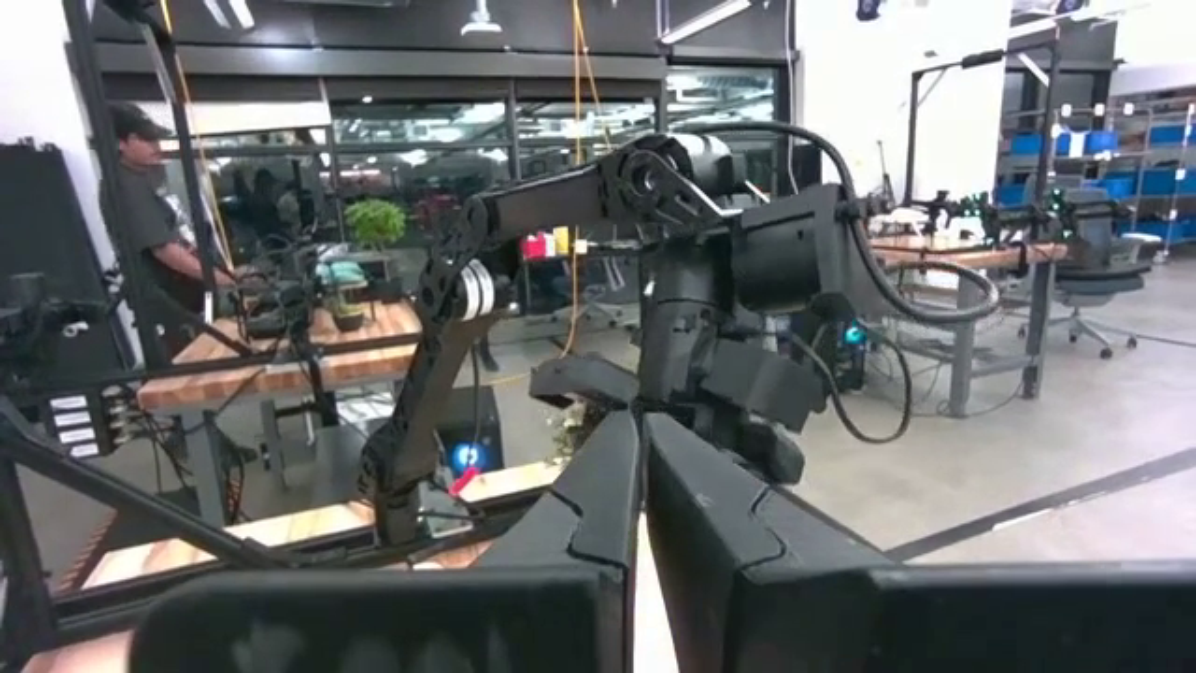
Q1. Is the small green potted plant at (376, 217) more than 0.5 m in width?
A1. no

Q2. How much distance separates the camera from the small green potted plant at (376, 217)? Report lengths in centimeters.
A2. 241.9 cm

